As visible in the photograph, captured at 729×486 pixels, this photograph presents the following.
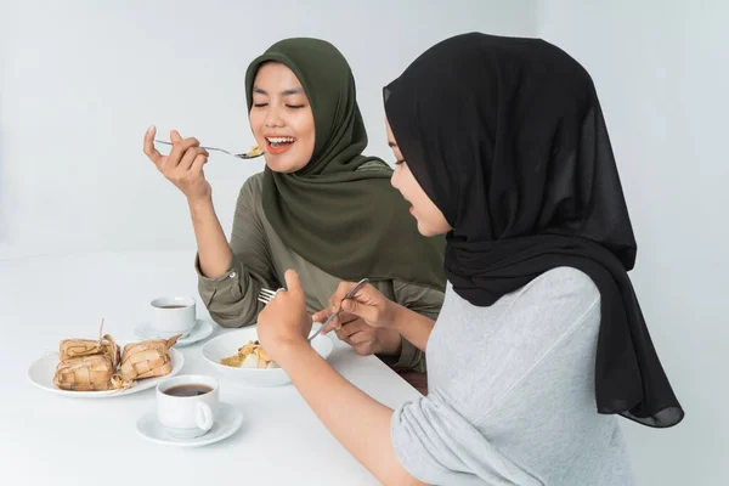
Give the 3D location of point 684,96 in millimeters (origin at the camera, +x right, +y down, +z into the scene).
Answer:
(1223, -559, 2895)

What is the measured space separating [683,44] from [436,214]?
2.34 m

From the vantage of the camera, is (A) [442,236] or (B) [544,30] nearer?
(A) [442,236]

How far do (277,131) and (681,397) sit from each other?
189cm

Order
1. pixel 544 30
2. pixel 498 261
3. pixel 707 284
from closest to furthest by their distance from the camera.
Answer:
pixel 498 261
pixel 707 284
pixel 544 30

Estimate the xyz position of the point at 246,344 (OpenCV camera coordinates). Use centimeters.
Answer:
(-20, 17, 129)

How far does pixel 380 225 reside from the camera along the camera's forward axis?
5.40ft

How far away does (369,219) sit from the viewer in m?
1.66

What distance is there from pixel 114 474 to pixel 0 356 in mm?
486

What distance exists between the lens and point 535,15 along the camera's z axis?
4191mm

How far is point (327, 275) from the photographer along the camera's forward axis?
5.54 feet

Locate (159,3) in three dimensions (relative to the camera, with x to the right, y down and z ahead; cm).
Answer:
(-92, -108, 342)

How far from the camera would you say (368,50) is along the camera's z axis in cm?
381

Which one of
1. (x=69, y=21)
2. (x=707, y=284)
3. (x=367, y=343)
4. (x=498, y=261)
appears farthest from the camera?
(x=69, y=21)

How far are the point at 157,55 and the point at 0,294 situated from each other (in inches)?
82.8

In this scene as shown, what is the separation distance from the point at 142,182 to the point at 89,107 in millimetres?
407

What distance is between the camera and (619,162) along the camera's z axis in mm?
3342

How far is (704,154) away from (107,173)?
2.52 m

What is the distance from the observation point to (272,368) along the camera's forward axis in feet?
3.65

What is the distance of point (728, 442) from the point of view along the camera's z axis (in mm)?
2428

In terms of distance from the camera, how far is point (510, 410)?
32.3 inches

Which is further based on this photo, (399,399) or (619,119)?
(619,119)

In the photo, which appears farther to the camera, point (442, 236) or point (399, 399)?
point (442, 236)
